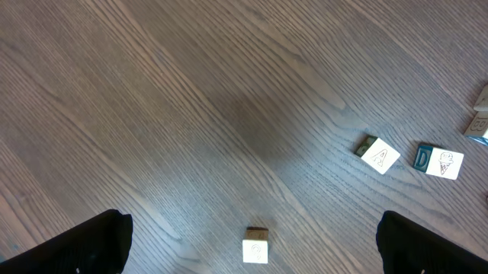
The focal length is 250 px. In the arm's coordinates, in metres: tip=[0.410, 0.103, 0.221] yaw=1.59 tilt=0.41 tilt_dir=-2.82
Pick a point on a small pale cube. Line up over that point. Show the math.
Small pale cube: at (476, 132)
Where the gripper would land: (266, 152)
Gap right in the picture: about 0.228 m
Gap up in the picture: about 0.033 m
Picture right, in the arm's axes = (cos(yaw), sin(yaw)) = (cos(1.59), sin(1.59)) = (-0.019, 1.000)
Picture up, in the arm's axes = (-sin(yaw), cos(yaw)) = (-1.000, -0.019)
Move = gap right * picture right + gap up * picture up = 0.228 * (-0.019, 1.000) + 0.033 * (-1.000, -0.019) = (-0.037, 0.227) m
Target = tip + move = (0.410, 0.103) + (-0.037, 0.227) = (0.373, 0.330) m
Distance to move = sqrt((-0.037)^2 + 0.227^2) = 0.230 m
Lined up before moving (within 0.02 m)? 0.230 >= 0.02, so no
